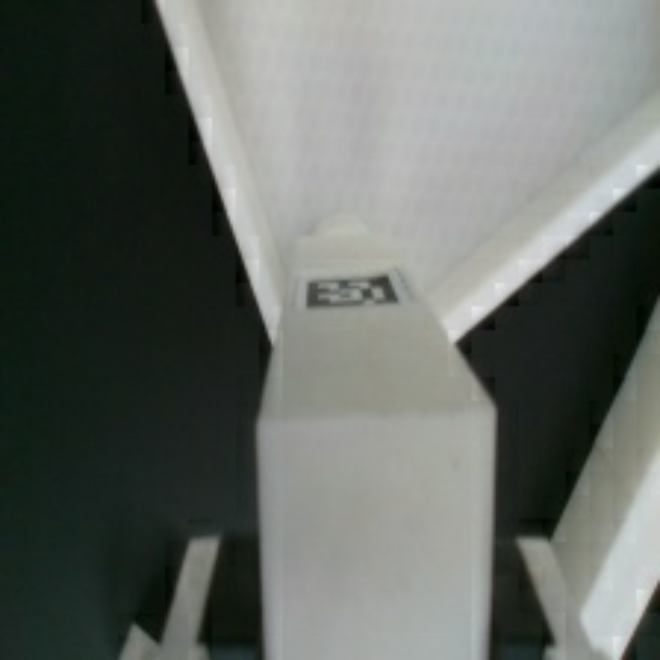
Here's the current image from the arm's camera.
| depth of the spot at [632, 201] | 18.7 cm |
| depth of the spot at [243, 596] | 7.6 cm |
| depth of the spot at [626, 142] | 16.3 cm |
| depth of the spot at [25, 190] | 19.2 cm |
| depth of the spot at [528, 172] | 18.5 cm |
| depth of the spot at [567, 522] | 20.5 cm |
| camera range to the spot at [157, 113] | 18.6 cm |
